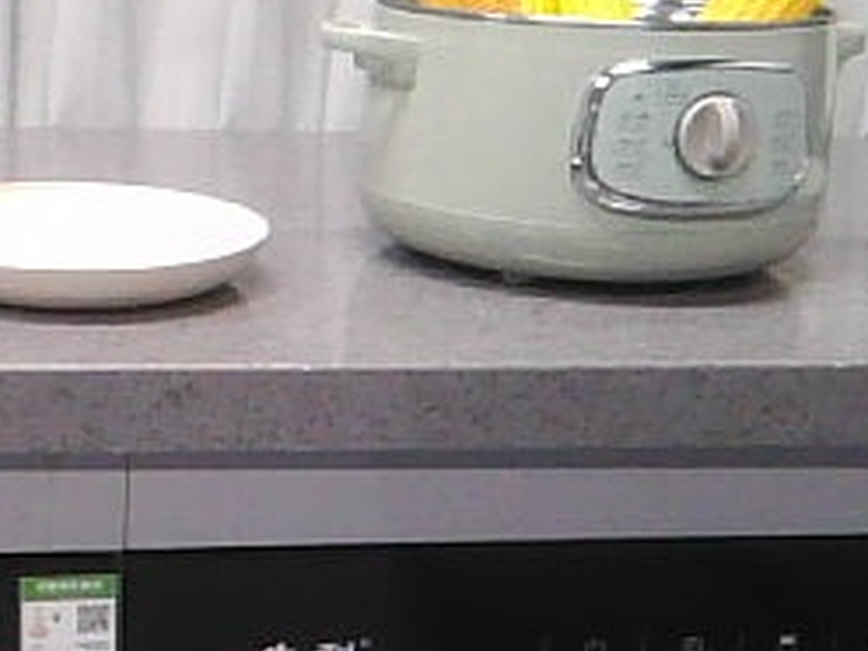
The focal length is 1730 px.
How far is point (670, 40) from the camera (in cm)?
80.6
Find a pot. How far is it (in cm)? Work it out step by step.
Location: (544, 148)
Edges: (365, 136), (827, 136)
Span in the image = 827 - 365 = 462 px
True span ≈ 22.6 cm
Distance = focal length × true span / span in the image = 1730 × 22.6 / 462 = 84.6 cm
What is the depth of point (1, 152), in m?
1.193
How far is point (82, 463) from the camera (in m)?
0.737
